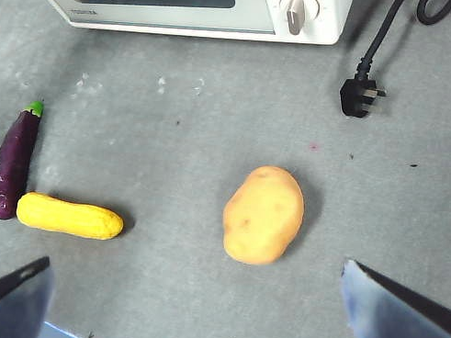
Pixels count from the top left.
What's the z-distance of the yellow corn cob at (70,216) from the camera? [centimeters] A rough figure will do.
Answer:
Depth: 44 centimeters.
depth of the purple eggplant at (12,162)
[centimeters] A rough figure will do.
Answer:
I'd estimate 51 centimeters.
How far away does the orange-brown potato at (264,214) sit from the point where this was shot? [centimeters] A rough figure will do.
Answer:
The orange-brown potato at (264,214) sits about 35 centimeters away.
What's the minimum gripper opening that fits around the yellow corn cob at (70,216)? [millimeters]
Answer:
35 millimeters, roughly.
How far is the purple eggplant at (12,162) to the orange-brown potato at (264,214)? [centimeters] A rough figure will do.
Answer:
Roughly 33 centimeters in a straight line.
